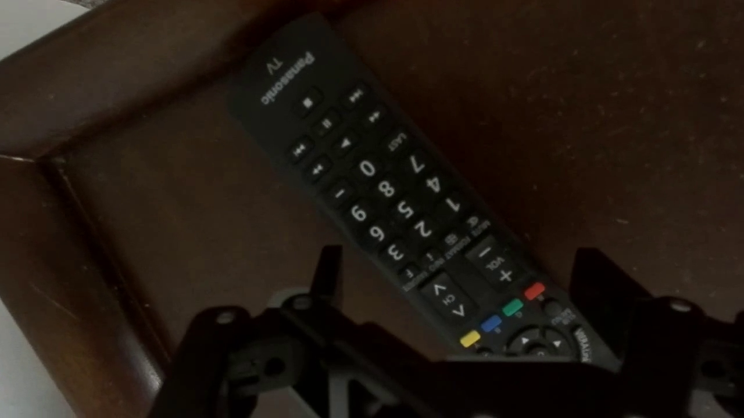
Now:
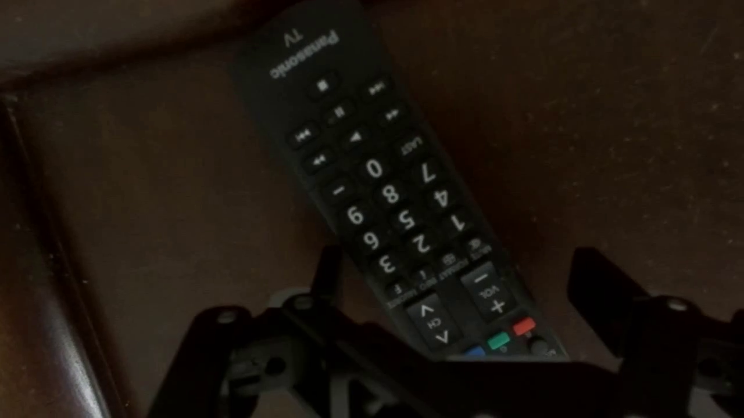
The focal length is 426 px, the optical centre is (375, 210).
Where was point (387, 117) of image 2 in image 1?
[370, 120]
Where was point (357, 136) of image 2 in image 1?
[346, 141]
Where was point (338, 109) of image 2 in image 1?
[325, 121]
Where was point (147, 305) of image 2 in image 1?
hidden
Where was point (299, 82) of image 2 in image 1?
[287, 103]
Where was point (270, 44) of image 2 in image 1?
[256, 76]
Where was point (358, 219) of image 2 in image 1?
[361, 216]
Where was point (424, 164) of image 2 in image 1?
[412, 156]
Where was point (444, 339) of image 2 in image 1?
[460, 312]
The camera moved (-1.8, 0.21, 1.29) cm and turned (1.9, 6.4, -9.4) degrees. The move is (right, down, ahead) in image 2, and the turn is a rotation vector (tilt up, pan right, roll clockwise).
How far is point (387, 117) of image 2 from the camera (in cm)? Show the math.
In image 1: (370, 120)
Lens distortion: small
With the camera's turn undone = (370, 120) rotated by (-1.9, -6.4, 9.4) degrees = (336, 131)
Disparity in x = 336 - 387 = -51 px
Pixels from centre = 336 - 375 = -39 px
Depth = (focal length * move right - pixels from centre * move ahead) / disparity = (426 * (-1.8) - (-39) * 1.29) / (-51) = (-766.8 - (-50.31)) / (-51) = -716.49 / (-51) = 14.0 cm
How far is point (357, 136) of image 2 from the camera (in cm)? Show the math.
In image 1: (346, 141)
Lens distortion: small
With the camera's turn undone = (346, 141) rotated by (-1.9, -6.4, 9.4) degrees = (309, 147)
Disparity in x = 309 - 357 = -48 px
Pixels from centre = 309 - 375 = -66 px
Depth = (focal length * move right - pixels from centre * move ahead) / disparity = (426 * (-1.8) - (-66) * 1.29) / (-48) = (-766.8 - (-85.14)) / (-48) = -681.66 / (-48) = 14.2 cm
